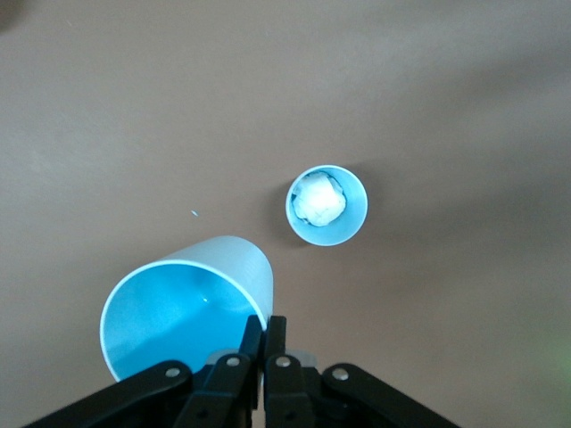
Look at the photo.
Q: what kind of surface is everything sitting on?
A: a plain grey-brown surface
Q: Tell me the distance from the viewpoint to point (465, 403). Reply in plain English.
A: In camera coordinates, point (465, 403) has a depth of 46.8 centimetres.
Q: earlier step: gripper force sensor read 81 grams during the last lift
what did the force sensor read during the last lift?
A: it read 81 grams.
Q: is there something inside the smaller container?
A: yes, something white
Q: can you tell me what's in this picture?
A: a black gripper is at the edge of a larger light blue cup, with a smaller light blue cup holding something white and crumpled nearby on a plain surface.
Q: Report the depth value at the sky-blue cup located at (183, 312). Reply in plain English.
A: The sky-blue cup located at (183, 312) has a depth from the camera of 20.5 centimetres.
